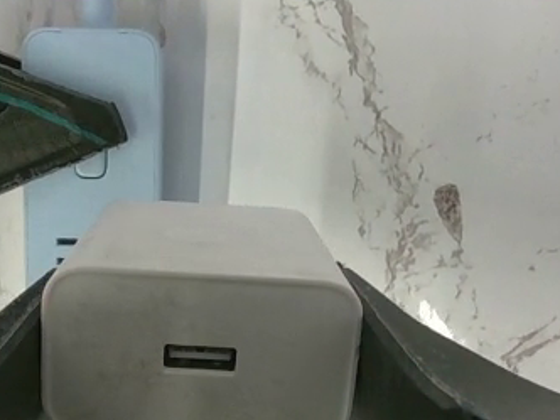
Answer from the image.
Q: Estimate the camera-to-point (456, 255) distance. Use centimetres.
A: The camera is 18.2 cm from point (456, 255).
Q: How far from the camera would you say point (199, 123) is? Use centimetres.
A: Looks like 23.0 cm.
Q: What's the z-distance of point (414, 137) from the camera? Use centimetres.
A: It's 18.7 cm away.
